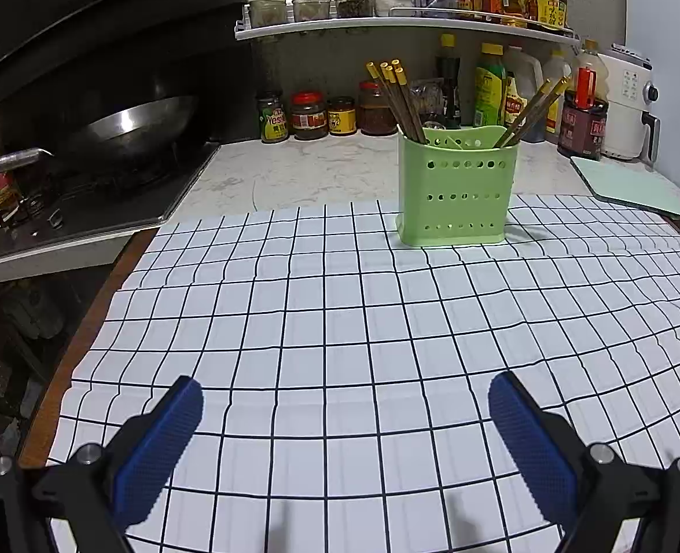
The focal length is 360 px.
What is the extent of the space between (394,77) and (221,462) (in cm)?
34.3

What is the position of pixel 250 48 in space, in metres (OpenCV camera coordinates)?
(-0.210, -0.533, 0.692)

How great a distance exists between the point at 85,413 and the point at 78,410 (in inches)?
0.40

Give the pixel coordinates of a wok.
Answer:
(132, 123)

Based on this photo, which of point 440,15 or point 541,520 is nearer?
point 541,520

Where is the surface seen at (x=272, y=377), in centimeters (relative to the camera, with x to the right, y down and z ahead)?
(-5.7, 8.5, 29.1)

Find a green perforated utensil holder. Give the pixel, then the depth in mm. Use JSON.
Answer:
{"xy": [456, 187], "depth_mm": 380}

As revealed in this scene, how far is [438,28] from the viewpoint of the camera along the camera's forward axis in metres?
0.679

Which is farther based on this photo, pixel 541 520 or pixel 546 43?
pixel 546 43

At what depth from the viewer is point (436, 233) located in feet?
1.376

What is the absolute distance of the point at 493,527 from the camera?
176 mm

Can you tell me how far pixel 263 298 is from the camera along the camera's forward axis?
369 mm

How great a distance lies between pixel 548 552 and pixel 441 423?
0.133 meters

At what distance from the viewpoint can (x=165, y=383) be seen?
28.5 cm

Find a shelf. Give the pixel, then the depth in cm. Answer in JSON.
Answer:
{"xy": [403, 21], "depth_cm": 58.3}

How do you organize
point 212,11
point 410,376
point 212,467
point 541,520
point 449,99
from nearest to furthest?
point 541,520, point 212,467, point 410,376, point 212,11, point 449,99

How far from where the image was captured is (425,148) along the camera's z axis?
13.79 inches

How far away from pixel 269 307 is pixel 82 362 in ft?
0.732

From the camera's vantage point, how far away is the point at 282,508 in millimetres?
202

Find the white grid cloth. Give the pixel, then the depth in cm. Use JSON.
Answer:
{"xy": [346, 355], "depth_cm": 30.5}

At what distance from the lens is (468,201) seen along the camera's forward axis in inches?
15.38
